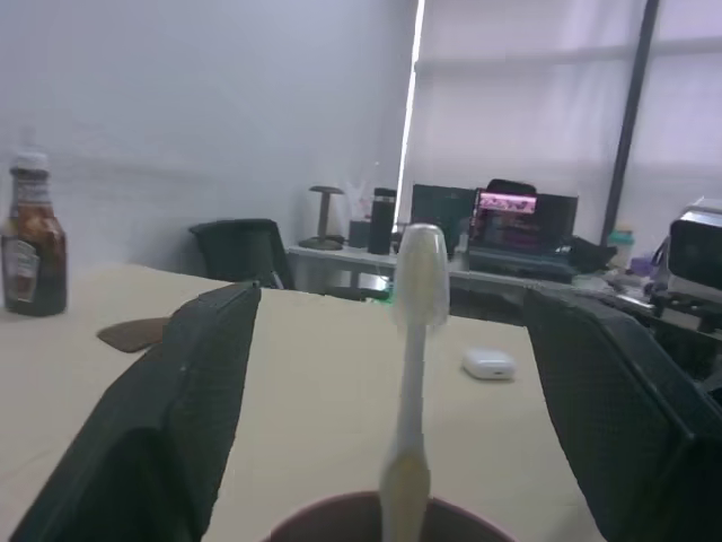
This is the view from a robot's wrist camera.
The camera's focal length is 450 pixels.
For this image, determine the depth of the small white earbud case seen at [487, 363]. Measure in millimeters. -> The small white earbud case seen at [487, 363] sits about 507 millimeters away.
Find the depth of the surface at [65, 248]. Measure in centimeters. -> 54.4 centimeters from the camera.
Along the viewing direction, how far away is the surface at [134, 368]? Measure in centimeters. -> 6.5 centimeters, roughly.
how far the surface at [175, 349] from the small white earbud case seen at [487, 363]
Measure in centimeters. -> Estimated: 48.1 centimeters.
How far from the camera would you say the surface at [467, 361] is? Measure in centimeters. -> Estimated at 52.2 centimeters.
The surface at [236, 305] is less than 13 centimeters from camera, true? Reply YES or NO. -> YES
